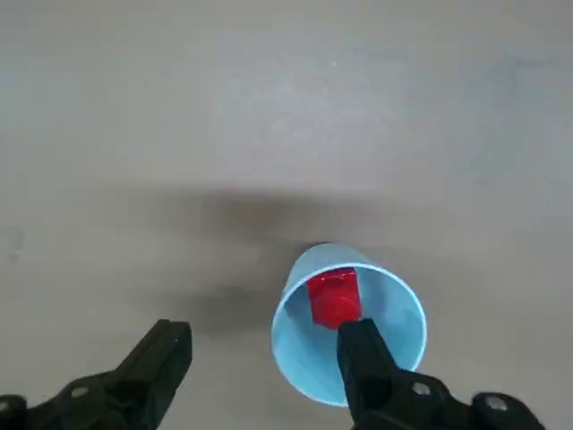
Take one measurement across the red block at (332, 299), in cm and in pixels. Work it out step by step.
Actual span ≈ 2.9 cm
Opposite edges: (310, 303), (359, 296)
Span in pixels = √((359 - 310)² + (303 - 296)²) = 49 px
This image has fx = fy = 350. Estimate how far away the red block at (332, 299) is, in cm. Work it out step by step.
Depth = focal length × actual span / span in pixels = 350 × 2.9 / 49 = 20.7 cm
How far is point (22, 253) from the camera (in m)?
0.242
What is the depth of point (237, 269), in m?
0.247
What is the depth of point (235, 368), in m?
0.260
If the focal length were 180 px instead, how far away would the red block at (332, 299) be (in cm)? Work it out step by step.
Depth = focal length × actual span / span in pixels = 180 × 2.9 / 49 = 10.7 cm
